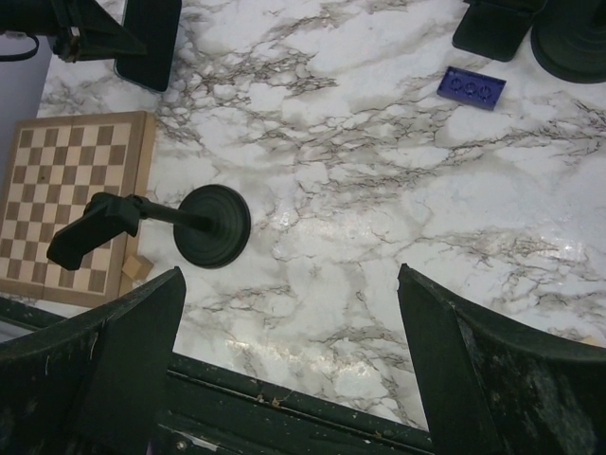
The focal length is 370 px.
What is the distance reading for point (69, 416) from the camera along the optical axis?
7.9 cm

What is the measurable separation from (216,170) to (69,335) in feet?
1.458

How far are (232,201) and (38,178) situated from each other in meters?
0.357

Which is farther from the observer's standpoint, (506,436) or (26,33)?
(26,33)

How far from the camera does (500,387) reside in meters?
0.069

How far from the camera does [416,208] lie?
1.367 ft

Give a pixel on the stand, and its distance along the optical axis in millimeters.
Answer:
(210, 226), 485 millimeters

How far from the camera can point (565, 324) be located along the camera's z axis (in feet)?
1.164

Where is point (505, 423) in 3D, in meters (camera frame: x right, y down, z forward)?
(0.037, 0.036, 0.068)

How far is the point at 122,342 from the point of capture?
0.329 feet

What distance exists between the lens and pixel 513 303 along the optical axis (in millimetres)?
372

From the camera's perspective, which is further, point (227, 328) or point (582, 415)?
point (227, 328)

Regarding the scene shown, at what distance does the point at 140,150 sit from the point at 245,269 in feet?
0.783

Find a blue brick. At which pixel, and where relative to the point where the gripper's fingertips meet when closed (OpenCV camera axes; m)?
(472, 87), offset (0.190, -0.176, 0.259)

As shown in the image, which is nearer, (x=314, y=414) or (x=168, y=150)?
(x=314, y=414)

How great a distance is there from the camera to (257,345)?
457mm

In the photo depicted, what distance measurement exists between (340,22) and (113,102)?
14.99 inches

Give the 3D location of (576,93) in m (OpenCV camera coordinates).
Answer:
(0.280, -0.140, 0.379)

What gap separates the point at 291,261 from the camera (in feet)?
1.500
